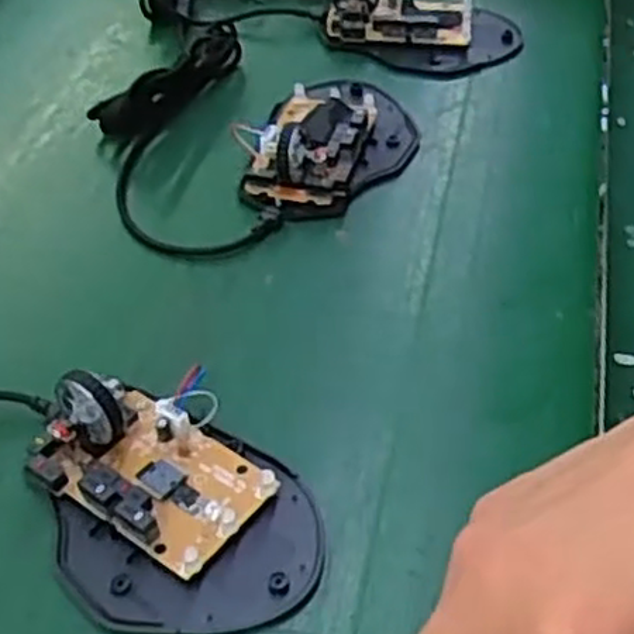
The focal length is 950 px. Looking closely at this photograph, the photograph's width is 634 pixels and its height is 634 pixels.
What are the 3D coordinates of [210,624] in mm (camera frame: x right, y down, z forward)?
(-32, 91, 282)

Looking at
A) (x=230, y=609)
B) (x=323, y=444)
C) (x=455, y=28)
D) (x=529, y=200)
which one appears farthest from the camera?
(x=455, y=28)

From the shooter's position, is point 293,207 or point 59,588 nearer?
point 59,588

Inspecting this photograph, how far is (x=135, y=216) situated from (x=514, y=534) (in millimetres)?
256

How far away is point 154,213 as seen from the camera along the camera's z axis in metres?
0.43

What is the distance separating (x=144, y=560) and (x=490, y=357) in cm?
15.0

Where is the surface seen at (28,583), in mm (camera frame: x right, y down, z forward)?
(-88, 82, 295)

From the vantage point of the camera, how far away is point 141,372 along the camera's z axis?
368mm

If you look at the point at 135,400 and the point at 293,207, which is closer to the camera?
the point at 135,400

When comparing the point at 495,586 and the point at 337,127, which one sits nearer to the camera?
the point at 495,586

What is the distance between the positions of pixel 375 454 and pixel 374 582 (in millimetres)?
50

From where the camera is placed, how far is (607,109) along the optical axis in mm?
481

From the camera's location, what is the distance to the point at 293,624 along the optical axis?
0.28m

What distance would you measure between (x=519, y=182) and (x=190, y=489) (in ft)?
0.72

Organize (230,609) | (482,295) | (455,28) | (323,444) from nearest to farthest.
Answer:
(230,609) < (323,444) < (482,295) < (455,28)

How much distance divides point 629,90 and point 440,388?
0.23 meters

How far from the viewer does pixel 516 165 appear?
0.45 meters

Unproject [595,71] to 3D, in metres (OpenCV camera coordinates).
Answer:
(0.149, -0.132, 0.504)

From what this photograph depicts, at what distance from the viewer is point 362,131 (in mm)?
440

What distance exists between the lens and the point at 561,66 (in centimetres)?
50.1

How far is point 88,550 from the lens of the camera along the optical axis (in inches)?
11.89

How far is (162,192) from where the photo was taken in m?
0.44

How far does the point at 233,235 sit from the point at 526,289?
126mm
